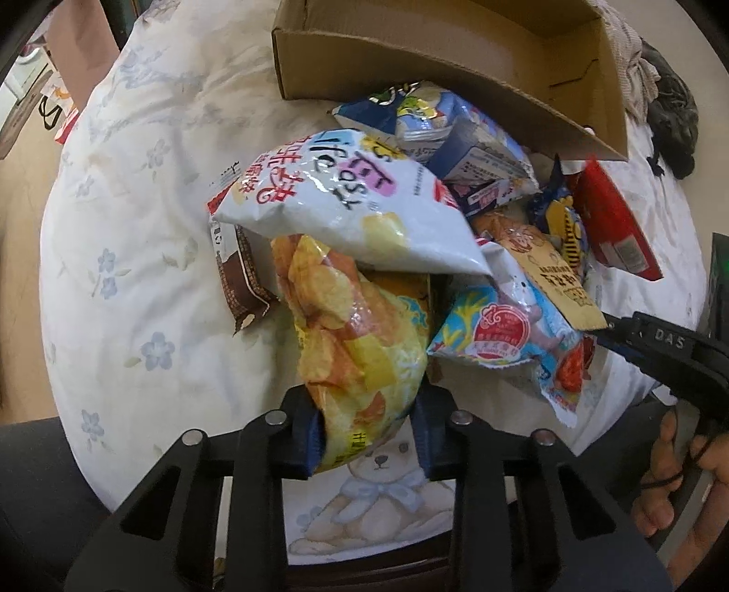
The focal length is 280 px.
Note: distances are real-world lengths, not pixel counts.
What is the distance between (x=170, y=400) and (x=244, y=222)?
4.30 inches

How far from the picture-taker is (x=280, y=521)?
0.05 meters

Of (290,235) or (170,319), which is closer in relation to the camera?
(290,235)

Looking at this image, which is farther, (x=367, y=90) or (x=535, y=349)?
(x=367, y=90)

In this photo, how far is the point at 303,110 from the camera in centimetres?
16.2

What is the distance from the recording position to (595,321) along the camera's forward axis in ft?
0.37

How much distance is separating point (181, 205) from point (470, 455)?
0.18 m

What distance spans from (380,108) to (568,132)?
13.7cm

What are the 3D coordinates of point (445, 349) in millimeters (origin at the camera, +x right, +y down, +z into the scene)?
(28, 19, 95)

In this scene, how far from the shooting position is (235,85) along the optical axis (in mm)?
153

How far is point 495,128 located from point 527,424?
194mm

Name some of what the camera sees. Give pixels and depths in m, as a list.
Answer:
- cardboard box [457,67]: 0.100 m

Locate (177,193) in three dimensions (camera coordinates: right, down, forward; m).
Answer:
(-0.114, -0.062, 0.136)

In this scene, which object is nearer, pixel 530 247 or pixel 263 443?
pixel 263 443

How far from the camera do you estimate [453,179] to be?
5.79 inches

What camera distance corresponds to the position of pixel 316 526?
12.5cm

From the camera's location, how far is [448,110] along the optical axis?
0.11 m

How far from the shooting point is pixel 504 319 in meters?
0.10
